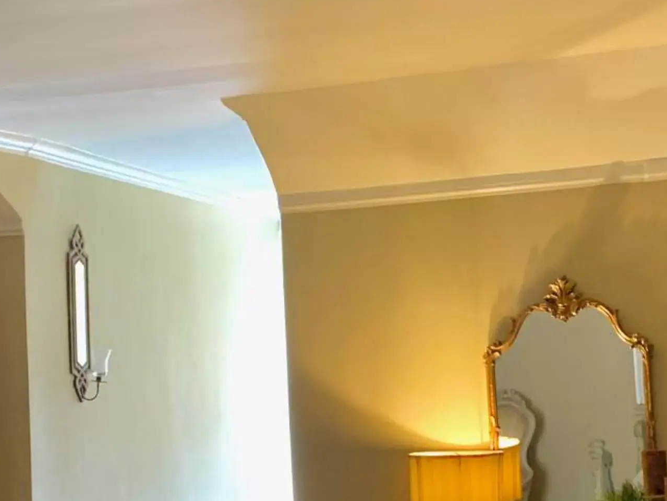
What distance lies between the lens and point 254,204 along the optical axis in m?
6.90

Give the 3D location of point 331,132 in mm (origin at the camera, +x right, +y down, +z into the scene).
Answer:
(-4, -386, 4248)

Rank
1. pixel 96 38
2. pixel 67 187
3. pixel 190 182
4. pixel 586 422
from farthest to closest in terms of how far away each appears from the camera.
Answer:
1. pixel 190 182
2. pixel 67 187
3. pixel 586 422
4. pixel 96 38

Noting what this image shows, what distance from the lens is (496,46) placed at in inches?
145

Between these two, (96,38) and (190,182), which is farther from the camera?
(190,182)

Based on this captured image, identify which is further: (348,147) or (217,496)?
(217,496)

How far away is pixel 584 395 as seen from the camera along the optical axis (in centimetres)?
415

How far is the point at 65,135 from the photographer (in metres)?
4.80

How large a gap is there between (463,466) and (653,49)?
1.39 m

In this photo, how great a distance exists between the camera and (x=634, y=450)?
409 centimetres

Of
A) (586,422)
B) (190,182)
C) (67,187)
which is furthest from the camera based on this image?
(190,182)

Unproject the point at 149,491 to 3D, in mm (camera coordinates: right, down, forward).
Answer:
(-819, 1076, 5633)

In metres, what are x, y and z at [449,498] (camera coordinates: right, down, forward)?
(0.37, 0.78, 3.92)

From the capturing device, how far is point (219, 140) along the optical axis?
5.01 meters

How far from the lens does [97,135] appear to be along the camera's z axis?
15.9ft

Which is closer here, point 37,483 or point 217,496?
point 37,483

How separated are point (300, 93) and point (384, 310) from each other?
2.64 feet

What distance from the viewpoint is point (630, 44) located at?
12.2 feet

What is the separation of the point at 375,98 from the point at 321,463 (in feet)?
4.17

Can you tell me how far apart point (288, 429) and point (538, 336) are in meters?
1.70

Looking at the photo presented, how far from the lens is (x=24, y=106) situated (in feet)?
14.1

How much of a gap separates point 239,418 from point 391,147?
2789 mm

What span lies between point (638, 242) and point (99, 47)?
1.84m
